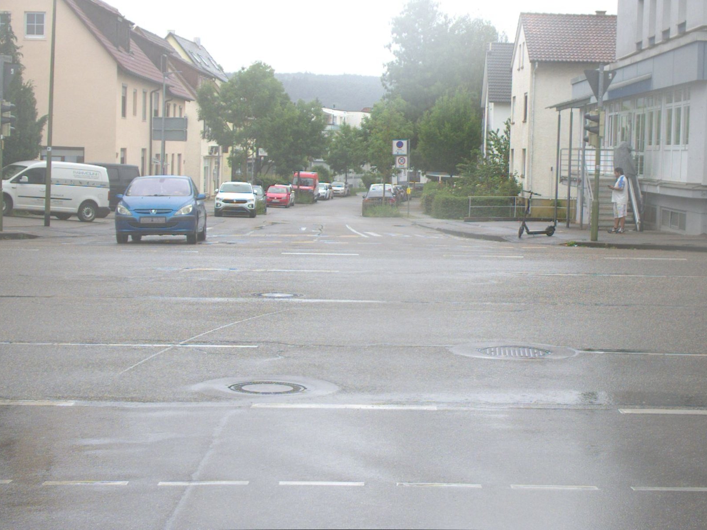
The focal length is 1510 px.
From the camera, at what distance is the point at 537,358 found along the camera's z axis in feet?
50.5

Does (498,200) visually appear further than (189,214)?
Yes

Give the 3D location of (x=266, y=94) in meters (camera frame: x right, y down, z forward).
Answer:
(-4.40, -8.61, 76.82)

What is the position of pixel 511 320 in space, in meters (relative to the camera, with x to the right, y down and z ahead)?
(1.91, 0.67, 18.30)

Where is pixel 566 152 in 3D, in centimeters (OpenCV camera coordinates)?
(1041, -550, 7423)

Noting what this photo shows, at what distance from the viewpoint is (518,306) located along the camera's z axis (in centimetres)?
1996

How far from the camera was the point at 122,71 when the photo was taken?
215 feet

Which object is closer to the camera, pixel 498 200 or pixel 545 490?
pixel 545 490

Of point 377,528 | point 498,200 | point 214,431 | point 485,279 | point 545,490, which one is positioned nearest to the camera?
point 377,528

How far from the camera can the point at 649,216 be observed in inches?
1729

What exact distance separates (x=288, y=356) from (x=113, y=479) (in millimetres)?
6197

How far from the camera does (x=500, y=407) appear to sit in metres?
12.6

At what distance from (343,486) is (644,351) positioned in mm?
7757

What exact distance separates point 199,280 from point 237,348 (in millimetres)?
7054

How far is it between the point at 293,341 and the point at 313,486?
24.5 ft

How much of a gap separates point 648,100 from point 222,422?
126 ft

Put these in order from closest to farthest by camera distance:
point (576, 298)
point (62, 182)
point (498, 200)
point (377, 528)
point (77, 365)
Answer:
point (377, 528) → point (77, 365) → point (576, 298) → point (62, 182) → point (498, 200)

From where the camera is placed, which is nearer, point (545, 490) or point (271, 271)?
point (545, 490)

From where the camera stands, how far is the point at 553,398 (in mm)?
13230

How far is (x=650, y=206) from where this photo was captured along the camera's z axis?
142 ft

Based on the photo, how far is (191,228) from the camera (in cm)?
3204

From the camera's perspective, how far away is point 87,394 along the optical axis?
13.1m

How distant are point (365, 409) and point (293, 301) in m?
7.88
